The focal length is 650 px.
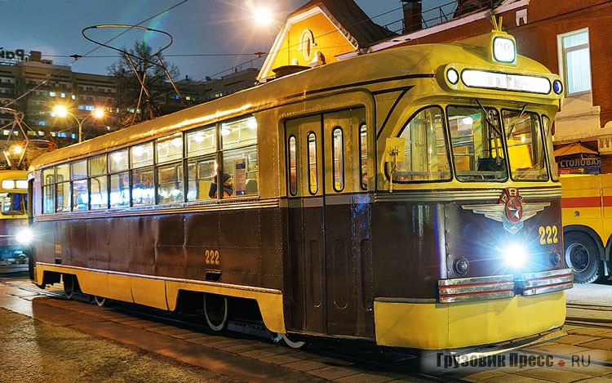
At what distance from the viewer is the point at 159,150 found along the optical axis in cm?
1038

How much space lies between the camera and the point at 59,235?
1444cm

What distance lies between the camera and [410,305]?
638cm

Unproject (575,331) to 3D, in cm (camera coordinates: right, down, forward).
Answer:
(355, 185, 860)

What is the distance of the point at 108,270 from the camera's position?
39.9ft

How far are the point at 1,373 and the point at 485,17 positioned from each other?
18148mm

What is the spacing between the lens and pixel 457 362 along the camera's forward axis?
617 centimetres

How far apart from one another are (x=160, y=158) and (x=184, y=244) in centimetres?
153

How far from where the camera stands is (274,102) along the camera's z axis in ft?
25.9

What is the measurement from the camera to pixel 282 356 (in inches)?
310

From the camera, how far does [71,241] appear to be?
543 inches

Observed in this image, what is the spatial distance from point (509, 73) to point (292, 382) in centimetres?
394

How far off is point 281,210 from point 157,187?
345 cm

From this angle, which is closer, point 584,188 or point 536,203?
point 536,203

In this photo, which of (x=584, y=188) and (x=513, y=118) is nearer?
(x=513, y=118)

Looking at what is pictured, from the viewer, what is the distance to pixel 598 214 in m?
14.1

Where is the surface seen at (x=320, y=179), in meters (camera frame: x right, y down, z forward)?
(0.16, -0.14, 7.31)

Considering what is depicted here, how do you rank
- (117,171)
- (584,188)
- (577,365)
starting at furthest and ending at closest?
(584,188) > (117,171) > (577,365)

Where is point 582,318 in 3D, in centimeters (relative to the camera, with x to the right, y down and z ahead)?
(404, 186, 955)

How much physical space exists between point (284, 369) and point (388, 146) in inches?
107

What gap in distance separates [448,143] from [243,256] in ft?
10.3

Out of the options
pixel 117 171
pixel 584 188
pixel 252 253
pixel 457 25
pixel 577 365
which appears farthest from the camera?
pixel 457 25
